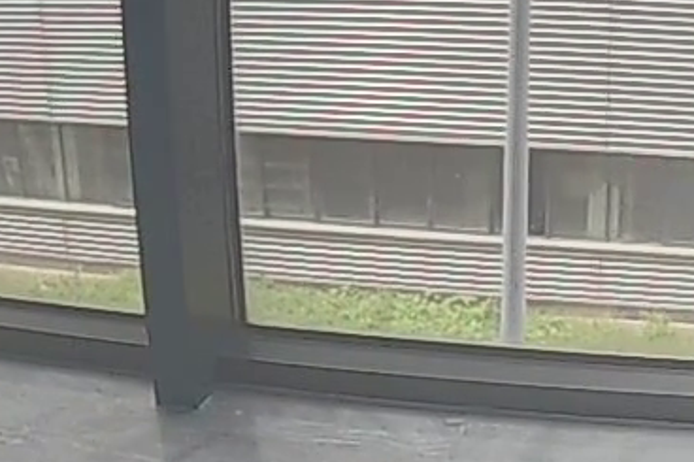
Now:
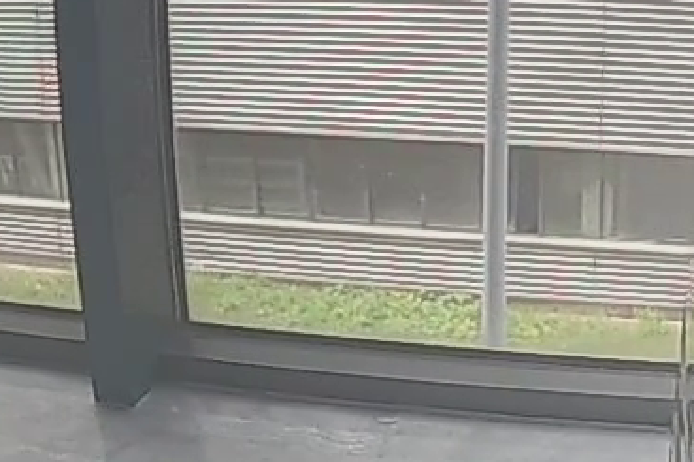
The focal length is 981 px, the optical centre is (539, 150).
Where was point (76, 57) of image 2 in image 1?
[146, 61]
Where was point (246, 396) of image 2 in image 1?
[309, 399]
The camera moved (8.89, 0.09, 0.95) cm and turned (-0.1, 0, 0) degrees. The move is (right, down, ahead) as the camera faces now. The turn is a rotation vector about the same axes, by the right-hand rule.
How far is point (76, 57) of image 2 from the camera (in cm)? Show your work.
Match in image 1: (146, 61)
Lens distortion: too large to triangulate
Estimated depth ≈ 114.5 cm
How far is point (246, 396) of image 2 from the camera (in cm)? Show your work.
Match in image 1: (309, 399)
Lens distortion: too large to triangulate
Estimated depth ≈ 132.0 cm
